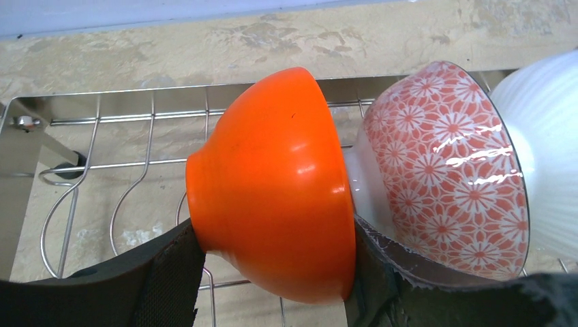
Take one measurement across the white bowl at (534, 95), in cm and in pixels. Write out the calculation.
Physical span ≈ 9.5 cm
Edges: (534, 63), (534, 245)
Apparent span = 245 - 63 = 182 px
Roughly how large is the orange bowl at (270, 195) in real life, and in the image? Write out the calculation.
Physical span ≈ 8.3 cm
Edges: (248, 89), (288, 298)
Apparent span = √((288 - 248)² + (298 - 89)²) = 213 px
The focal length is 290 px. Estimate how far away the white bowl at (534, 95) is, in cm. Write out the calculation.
Depth = focal length × physical span / apparent span = 290 × 9.5 / 182 = 15.1 cm
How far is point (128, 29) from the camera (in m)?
0.308
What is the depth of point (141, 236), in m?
0.220
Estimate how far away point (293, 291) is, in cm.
10.8
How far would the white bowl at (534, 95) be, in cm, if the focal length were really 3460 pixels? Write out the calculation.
Depth = focal length × physical span / apparent span = 3460 × 9.5 / 182 = 180.6 cm
